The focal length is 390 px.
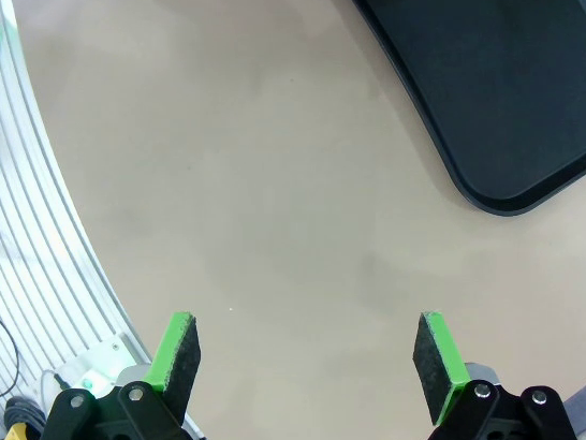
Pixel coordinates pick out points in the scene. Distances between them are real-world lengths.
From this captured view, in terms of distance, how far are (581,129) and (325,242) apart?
0.28 m

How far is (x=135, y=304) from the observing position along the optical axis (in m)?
0.34

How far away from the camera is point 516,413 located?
0.08 m

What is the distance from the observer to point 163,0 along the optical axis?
32.0 centimetres

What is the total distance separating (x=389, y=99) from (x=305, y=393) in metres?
0.28

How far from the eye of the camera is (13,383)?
1.613 feet

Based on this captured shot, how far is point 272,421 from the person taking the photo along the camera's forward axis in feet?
1.13

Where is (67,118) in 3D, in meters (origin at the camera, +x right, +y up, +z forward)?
(-0.225, 0.102, 0.332)

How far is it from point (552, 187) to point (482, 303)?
0.13m

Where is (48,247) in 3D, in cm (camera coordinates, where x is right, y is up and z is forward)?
(-35.4, -3.7, 48.5)

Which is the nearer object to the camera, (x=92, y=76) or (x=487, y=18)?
(x=487, y=18)

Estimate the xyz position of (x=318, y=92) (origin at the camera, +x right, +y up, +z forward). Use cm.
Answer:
(2.1, 10.9, 32.0)

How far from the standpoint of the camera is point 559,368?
1.071ft

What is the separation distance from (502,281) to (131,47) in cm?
41.5

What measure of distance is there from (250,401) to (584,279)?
0.36 metres

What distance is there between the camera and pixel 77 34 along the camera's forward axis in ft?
1.07

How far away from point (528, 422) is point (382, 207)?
257mm

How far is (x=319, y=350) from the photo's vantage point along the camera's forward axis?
1.101 feet

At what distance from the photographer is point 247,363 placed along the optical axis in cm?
34.0
